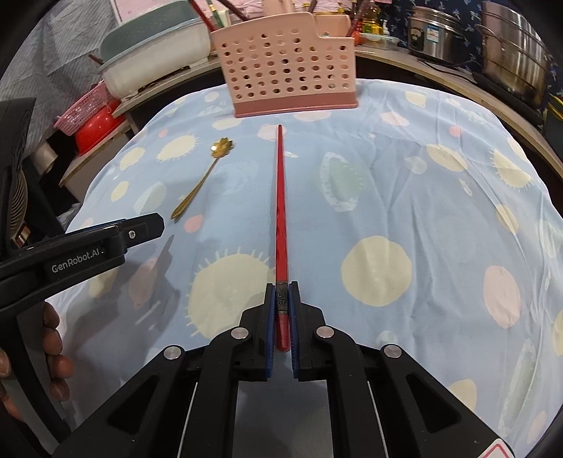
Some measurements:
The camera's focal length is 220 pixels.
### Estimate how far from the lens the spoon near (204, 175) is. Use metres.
0.213 m or so.

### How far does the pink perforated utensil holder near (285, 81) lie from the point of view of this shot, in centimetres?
Its depth is about 23.9 cm.

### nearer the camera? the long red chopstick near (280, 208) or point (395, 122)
The long red chopstick near (280, 208) is closer.

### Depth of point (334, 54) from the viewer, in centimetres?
Depth: 20.0 cm.

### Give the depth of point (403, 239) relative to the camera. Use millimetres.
137 mm, roughly.

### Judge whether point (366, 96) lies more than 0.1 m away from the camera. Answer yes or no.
Yes.

